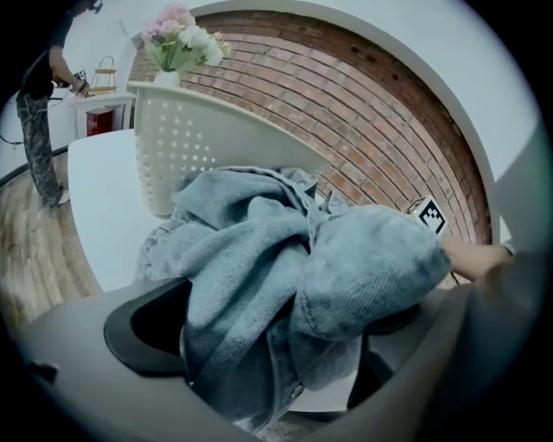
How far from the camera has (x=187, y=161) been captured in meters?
0.105

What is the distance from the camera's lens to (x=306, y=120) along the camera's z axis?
44.9 centimetres

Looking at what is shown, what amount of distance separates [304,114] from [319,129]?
0.086 meters

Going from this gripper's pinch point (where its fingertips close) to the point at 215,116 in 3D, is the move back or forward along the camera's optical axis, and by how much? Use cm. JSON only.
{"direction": "back", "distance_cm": 2.4}

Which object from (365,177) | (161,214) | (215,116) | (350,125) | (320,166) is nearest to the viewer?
(215,116)

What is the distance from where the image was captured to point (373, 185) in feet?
1.536

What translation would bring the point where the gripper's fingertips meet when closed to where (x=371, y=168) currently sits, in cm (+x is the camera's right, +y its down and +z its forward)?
(39.0, -25.6, 33.4)

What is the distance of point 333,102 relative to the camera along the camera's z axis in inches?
15.04

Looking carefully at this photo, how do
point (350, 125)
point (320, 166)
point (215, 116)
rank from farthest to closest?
point (350, 125) → point (320, 166) → point (215, 116)

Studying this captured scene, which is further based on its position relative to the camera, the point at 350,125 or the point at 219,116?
the point at 350,125

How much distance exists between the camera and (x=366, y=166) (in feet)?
1.471

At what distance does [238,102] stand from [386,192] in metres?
0.793

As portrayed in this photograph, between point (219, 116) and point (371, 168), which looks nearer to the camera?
point (219, 116)

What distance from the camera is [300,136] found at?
488 millimetres

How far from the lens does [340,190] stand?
529 mm

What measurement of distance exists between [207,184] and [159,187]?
0.054 m

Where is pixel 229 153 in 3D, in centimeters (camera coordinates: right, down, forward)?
(-4.8, -6.8, 12.4)

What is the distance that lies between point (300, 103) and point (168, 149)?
0.564 metres

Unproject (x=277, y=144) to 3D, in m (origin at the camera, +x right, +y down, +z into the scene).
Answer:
(0.003, -0.090, 0.146)

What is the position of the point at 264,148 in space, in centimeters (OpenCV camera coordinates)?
(-1.2, -8.2, 14.1)

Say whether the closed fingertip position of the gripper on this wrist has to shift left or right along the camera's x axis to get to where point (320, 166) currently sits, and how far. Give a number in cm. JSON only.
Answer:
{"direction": "right", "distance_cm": 8.2}

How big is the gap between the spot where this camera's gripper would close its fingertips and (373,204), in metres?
0.593

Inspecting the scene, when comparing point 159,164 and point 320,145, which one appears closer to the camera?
point 159,164

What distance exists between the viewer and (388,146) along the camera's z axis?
38.2 centimetres

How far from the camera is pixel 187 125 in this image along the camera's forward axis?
0.261ft

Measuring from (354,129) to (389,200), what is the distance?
0.342m

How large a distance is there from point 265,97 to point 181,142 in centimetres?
58.7
